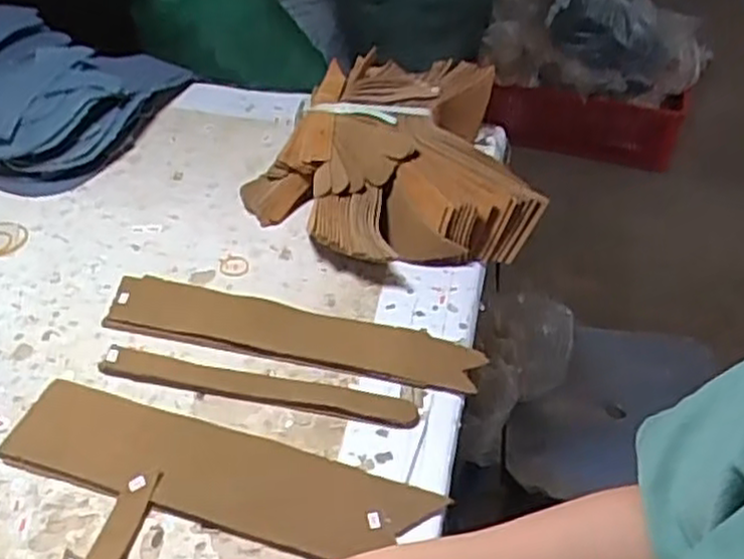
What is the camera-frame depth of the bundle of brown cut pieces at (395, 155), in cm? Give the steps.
Edges: (242, 198), (548, 199)
Real size parallel to the image plane ≈ 23.9 cm
Size in pixels = √((548 − 242)² + (199 − 198)²) = 306 px
Focal length ≈ 770 px
Depth = focal length × real size ÷ size in pixels = 770 × 23.9 ÷ 306 = 60.1 cm
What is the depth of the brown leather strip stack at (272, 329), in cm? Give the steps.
Edges: (114, 296), (479, 366)
Real size parallel to the image plane ≈ 24.3 cm
Size in pixels = √((479 − 114)² + (366 − 296)²) = 372 px
Depth = focal length × real size ÷ size in pixels = 770 × 24.3 ÷ 372 = 50.3 cm
